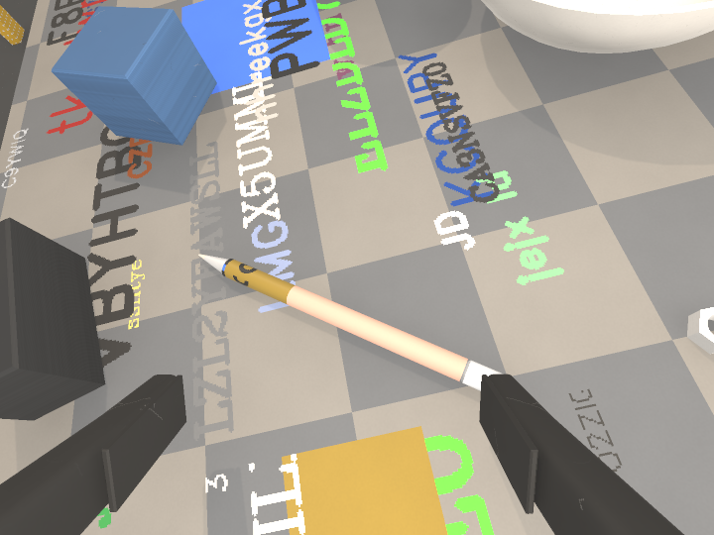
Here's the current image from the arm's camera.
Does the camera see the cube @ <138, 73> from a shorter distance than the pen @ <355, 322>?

no

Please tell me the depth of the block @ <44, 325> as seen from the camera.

Close to 14.2 cm.

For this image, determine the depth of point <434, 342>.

14.3 cm.

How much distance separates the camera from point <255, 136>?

It's roughly 19.8 cm from the lens.

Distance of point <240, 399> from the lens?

Roughly 14.6 cm from the viewpoint.

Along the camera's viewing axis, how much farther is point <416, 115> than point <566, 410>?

5.9 cm, approximately.

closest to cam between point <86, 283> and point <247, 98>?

Point <86, 283>, it seems.

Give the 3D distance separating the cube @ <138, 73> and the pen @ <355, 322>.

14.0 cm or so.

